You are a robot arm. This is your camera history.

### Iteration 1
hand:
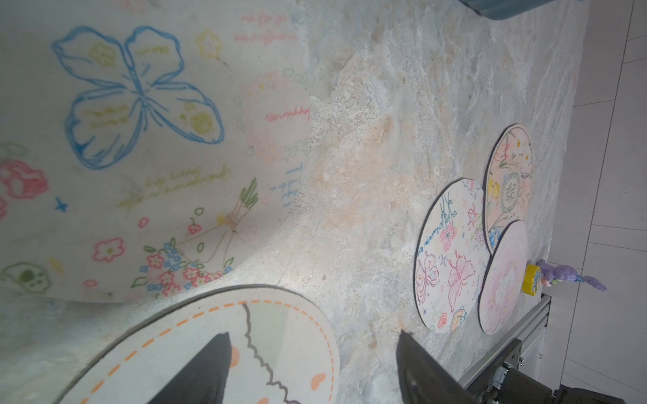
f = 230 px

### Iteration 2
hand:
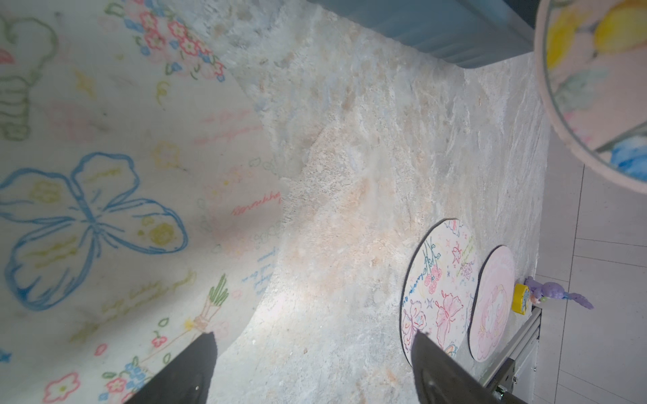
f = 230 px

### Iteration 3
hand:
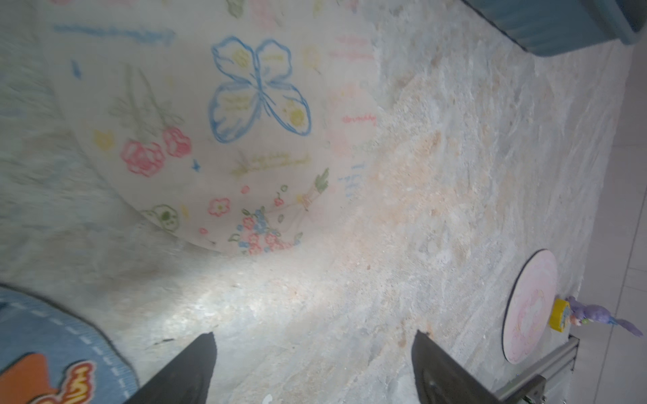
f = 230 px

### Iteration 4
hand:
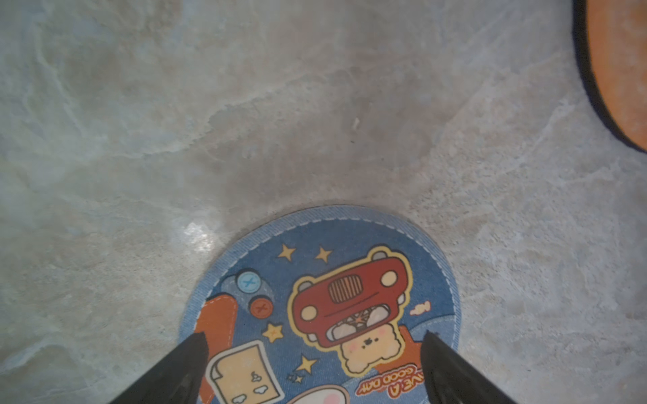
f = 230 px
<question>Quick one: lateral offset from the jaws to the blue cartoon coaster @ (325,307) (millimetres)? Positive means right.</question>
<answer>5</answer>
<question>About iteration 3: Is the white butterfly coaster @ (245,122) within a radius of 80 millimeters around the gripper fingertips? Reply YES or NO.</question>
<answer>NO</answer>
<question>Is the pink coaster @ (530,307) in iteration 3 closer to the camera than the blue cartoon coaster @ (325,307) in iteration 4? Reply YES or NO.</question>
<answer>NO</answer>
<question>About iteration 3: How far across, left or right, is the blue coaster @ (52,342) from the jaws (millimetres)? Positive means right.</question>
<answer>-118</answer>
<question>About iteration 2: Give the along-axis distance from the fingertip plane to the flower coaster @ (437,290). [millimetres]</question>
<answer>129</answer>
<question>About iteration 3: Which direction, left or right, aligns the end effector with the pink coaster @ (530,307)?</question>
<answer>right</answer>
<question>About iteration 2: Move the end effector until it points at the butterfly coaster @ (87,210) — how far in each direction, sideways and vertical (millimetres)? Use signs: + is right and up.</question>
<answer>[-93, 46]</answer>
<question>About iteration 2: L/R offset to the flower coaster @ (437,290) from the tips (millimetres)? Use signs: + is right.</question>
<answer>139</answer>
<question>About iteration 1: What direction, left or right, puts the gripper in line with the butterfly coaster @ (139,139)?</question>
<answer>left</answer>
